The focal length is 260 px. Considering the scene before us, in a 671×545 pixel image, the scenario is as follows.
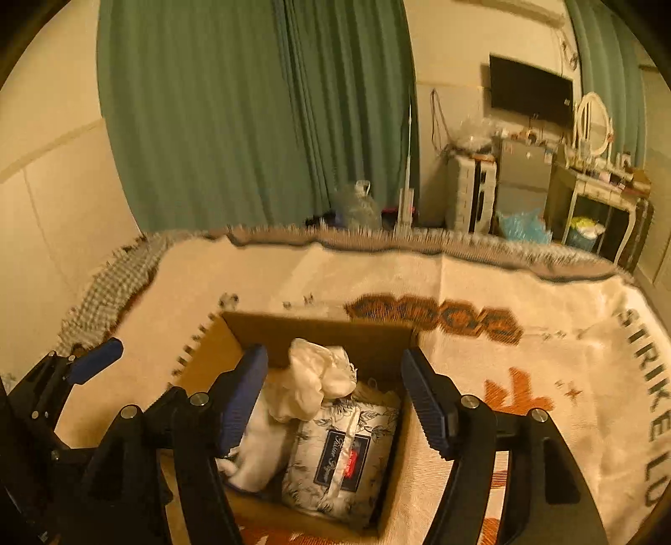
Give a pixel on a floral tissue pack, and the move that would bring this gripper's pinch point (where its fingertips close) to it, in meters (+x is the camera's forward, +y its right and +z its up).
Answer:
(340, 457), offset (0.043, 0.003, -0.105)

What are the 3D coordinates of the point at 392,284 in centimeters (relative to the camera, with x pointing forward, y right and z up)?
(40.6, 9.1, -0.5)

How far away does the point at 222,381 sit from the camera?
87mm

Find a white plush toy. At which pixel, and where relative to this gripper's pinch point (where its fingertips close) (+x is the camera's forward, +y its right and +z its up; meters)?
[256,457], offset (0.071, -0.077, -0.135)

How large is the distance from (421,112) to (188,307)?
1.923 metres

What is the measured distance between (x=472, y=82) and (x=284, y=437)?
83.77 inches

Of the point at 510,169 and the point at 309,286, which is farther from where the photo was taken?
the point at 510,169

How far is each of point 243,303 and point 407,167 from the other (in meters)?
1.793

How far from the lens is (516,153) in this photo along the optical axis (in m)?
1.157

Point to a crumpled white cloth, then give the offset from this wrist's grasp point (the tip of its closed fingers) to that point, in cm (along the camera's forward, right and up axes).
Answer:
(321, 380), offset (8.3, -1.3, -4.9)

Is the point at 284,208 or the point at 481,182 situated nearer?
the point at 481,182

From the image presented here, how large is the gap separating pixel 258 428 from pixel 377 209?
1585mm

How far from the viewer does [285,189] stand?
5.745 ft

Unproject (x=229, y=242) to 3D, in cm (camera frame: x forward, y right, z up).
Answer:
(56.4, -24.6, 8.9)

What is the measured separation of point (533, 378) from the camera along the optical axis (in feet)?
0.789

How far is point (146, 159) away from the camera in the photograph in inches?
28.18

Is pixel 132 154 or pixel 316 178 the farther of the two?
pixel 316 178

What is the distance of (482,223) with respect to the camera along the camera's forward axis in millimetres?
1468

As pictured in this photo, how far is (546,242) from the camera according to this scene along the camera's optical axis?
3.508 ft

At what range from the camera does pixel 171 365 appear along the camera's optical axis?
34.1 cm

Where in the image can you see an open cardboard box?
(310, 333)
